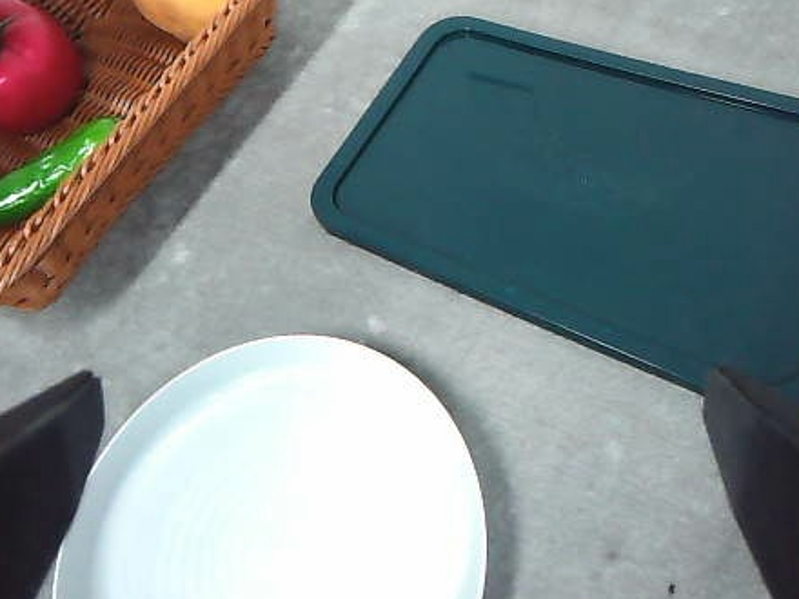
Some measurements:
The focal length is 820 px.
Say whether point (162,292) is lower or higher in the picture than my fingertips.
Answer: Higher.
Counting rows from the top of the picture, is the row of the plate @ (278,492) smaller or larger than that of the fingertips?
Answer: Larger.
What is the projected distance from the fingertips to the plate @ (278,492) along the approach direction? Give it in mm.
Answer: About 185 millimetres.
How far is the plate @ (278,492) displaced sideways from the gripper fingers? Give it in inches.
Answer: 2.2 inches left.
